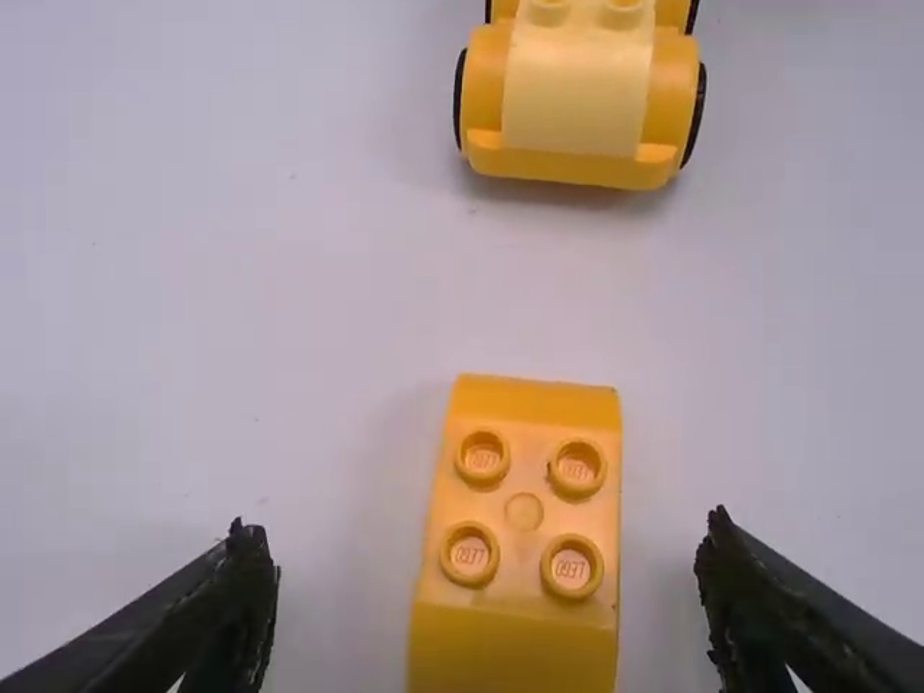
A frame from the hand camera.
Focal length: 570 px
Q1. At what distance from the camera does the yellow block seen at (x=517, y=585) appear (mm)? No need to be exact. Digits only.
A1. 85

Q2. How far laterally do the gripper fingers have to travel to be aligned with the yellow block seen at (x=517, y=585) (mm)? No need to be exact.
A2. right: 6

